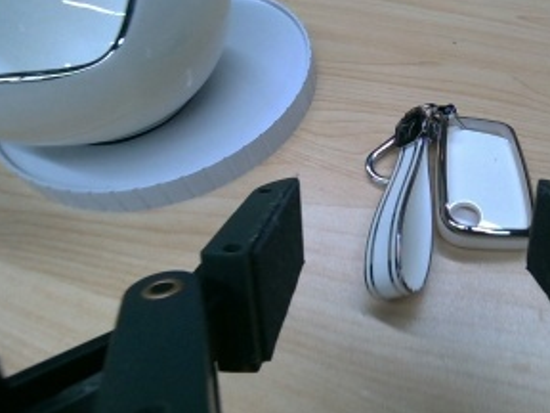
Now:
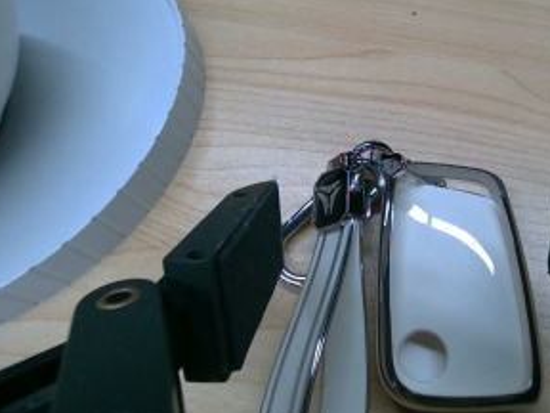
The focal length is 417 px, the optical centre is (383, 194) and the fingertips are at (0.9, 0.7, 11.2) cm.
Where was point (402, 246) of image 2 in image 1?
[452, 159]
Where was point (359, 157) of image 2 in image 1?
[426, 109]
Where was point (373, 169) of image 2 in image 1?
[435, 115]
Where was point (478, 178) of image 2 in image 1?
[499, 128]
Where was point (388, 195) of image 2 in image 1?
[443, 132]
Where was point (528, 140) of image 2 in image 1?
[529, 115]
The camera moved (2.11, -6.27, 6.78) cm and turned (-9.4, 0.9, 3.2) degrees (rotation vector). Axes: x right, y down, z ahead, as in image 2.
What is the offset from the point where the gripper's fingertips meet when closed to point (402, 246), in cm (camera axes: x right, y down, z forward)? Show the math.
Same point in image 1: (452, 159)
Lens distortion: small
Corrected for the turn = (452, 159) rotated by (9.4, -0.9, -3.2) degrees = (443, 85)
Disparity in y = 85 - 246 = -161 px
Pixels from centre = 85 - 194 = -109 px
Depth = (focal length × move down - pixels from centre × move ahead) / disparity = (417 × (-6.27) - (-109) × 6.78) / (-161) = (-2614.59 - (-739.02)) / (-161) = -1875.57 / (-161) = 11.6 cm
Right of the camera = (x - centre x) × depth / focal length = (402 - 383) × 11.6 / 417 = 0.5 cm
Down from the camera = (y - centre y) × depth / focal length = (246 - 194) × 11.6 / 417 = 1.4 cm
From the fingertips = (right, down, depth) - fingertips = (0.5, 1.4, 11.6) - (0.9, 0.7, 11.2) = (-0.4, 0.7, 0.4) cm
Would closing now pinch that exact spot? yes
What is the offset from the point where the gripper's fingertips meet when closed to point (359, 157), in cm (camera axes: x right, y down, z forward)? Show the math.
Same point in image 1: (426, 109)
Lens distortion: small
Corrected for the turn = (426, 109) rotated by (9.4, -0.9, -3.2) degrees = (414, 33)
Disparity in y = 33 - 157 = -124 px
Pixels from centre = 33 - 194 = -161 px
Depth = (focal length × move down - pixels from centre × move ahead) / disparity = (417 × (-6.27) - (-161) × 6.78) / (-124) = (-2614.59 - (-1091.58)) / (-124) = -1523.01 / (-124) = 12.3 cm
Right of the camera = (x - centre x) × depth / focal length = (359 - 383) × 12.3 / 417 = -0.7 cm
Down from the camera = (y - centre y) × depth / focal length = (157 - 194) × 12.3 / 417 = -1.1 cm
From the fingertips = (right, down, depth) - fingertips = (-0.7, -1.1, 12.3) - (0.9, 0.7, 11.2) = (-1.6, -1.8, 1.1) cm
Would closing now pinch that exact spot? no
